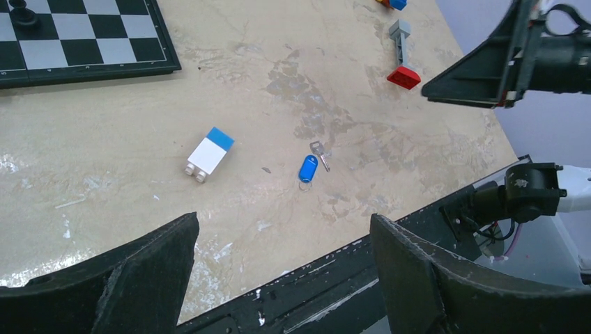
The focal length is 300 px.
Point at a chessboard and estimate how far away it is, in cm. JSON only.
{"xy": [99, 40], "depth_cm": 36.1}
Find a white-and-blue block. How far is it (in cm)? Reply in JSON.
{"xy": [208, 154], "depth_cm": 36.2}
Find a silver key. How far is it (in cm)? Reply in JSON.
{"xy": [316, 147], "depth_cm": 48.0}
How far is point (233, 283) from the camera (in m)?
0.358
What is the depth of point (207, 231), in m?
0.365
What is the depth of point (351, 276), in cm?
42.6
